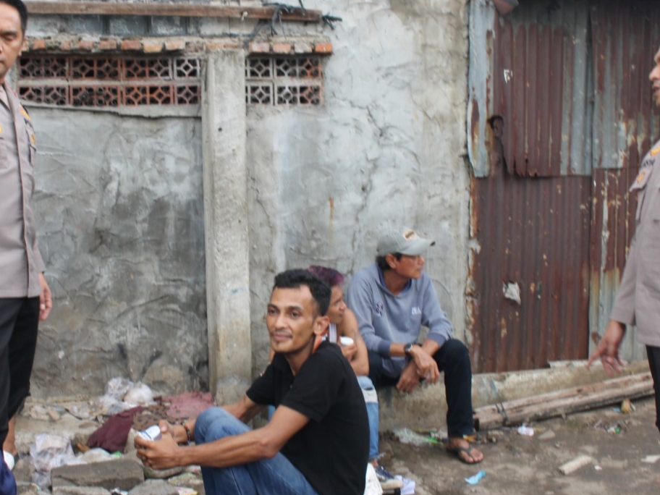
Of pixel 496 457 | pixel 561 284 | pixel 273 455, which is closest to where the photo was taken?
pixel 273 455

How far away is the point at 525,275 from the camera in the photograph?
5.65 metres

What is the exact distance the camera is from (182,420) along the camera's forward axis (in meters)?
4.79

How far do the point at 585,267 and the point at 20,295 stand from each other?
3967 millimetres

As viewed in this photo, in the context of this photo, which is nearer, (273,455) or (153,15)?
(273,455)

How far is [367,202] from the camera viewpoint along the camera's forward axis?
5.33 meters

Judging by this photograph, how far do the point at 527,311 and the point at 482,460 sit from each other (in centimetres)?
134

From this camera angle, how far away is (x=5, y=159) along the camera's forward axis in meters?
3.18

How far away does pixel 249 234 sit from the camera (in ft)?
16.9

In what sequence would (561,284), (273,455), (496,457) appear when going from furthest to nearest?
1. (561,284)
2. (496,457)
3. (273,455)

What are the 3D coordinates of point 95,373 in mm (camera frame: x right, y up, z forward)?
(-1461, -786, 5071)

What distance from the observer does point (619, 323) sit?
324 centimetres

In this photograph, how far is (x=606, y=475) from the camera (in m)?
4.53

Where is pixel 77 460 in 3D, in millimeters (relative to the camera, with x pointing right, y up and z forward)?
(-1324, -1119, 4268)

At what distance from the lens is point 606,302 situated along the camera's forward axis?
5840 millimetres

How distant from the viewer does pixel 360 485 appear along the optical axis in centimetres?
303

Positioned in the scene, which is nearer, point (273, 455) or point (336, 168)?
point (273, 455)

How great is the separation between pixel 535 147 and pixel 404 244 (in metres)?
1.41

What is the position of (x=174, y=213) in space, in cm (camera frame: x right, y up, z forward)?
(-96, 21, 509)

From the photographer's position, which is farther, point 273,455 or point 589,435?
point 589,435

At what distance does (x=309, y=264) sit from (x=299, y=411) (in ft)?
8.17

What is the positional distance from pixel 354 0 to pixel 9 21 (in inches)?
102

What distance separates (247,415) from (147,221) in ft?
6.81
